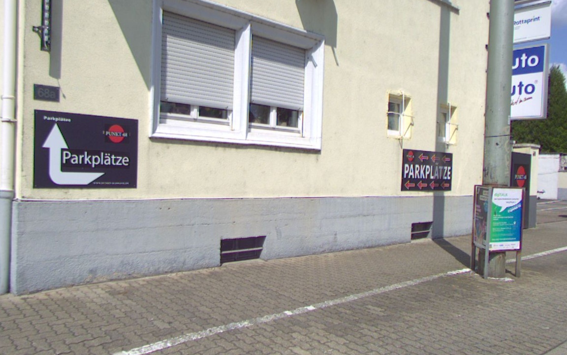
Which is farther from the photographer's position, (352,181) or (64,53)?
(352,181)

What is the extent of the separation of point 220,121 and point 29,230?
9.80 ft

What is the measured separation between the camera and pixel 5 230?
4.95 meters

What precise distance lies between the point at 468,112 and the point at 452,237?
9.30 feet

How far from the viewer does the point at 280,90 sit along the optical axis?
7702mm

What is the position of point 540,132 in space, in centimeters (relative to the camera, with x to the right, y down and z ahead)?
(3182, -537, 6289)

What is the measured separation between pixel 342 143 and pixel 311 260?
2156 mm

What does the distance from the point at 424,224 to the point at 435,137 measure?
1.78 metres

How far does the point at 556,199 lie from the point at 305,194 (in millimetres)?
27536

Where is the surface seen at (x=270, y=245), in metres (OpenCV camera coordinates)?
(-0.20, 0.98, 7.34)

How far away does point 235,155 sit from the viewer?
6.93 metres

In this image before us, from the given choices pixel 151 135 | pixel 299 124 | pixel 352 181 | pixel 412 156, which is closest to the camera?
pixel 151 135

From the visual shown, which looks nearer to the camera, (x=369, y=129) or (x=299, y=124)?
(x=299, y=124)

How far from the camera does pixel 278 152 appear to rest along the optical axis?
295 inches

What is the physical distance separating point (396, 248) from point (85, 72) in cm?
609

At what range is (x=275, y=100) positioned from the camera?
7672 millimetres

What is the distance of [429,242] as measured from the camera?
32.7ft

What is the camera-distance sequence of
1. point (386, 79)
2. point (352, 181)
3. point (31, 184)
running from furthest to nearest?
point (386, 79) → point (352, 181) → point (31, 184)

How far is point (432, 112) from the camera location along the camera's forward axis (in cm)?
1047

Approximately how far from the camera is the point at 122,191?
5.75m

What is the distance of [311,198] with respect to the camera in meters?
7.94

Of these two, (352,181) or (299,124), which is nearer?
(299,124)

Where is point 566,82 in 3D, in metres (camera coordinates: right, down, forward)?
(35.05, -11.34, 63.08)
